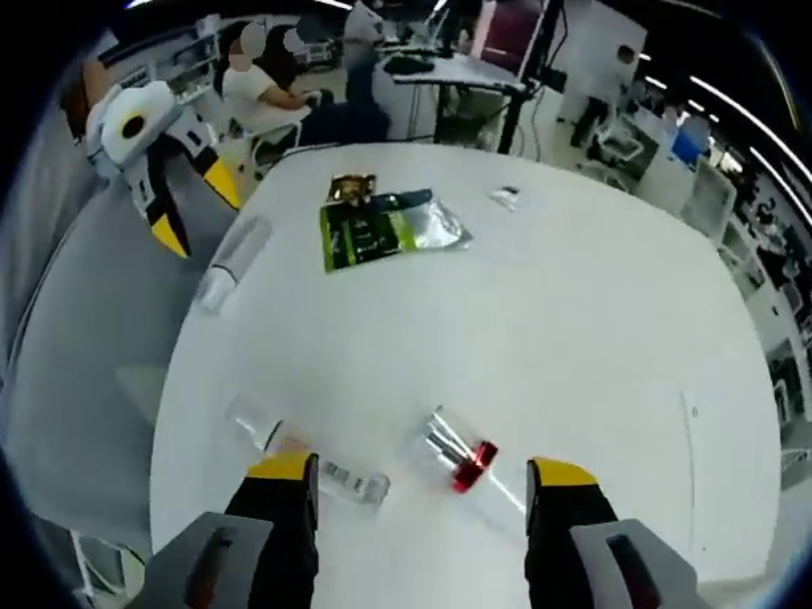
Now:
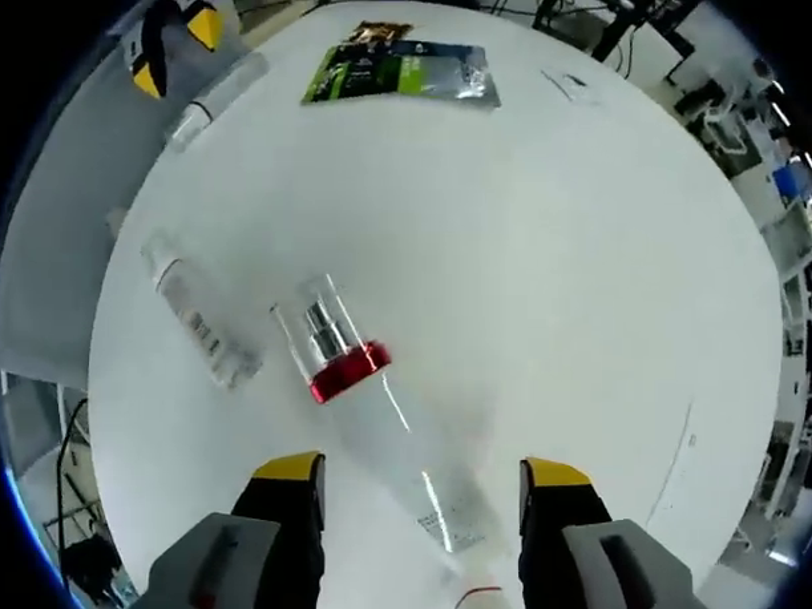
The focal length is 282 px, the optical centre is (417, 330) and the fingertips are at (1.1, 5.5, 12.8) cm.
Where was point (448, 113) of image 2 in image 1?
[442, 259]
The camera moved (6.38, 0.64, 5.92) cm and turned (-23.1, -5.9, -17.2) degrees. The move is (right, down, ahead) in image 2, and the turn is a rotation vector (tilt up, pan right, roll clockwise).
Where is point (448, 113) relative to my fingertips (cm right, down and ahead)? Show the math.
Match in image 1: (442, 259)
Lens distortion: large, but it has little effect on this depth
Without the rotation = (442, 259) rotated by (23.1, 5.9, 17.2) degrees = (525, 134)
Shift in x = 525 - 448 = 77 px
Pixels from centre = 525 - 417 = 108 px
Depth = (focal length · move right - pixels from centre · move ahead) / shift = (282 · 6.38 - 108 · 5.92) / 77 = (1799.16 - 639.36) / 77 = 1159.8 / 77 = 15.1 cm
Right of the camera ≈ 2.1 cm
Down from the camera ≈ -15.0 cm
Offset = (right, down, depth) - fingertips = (2.1, -15.0, 15.1) - (1.1, 5.5, 12.8) = (1.0, -20.5, 2.3) cm
Would the fingertips close on that exact spot? no
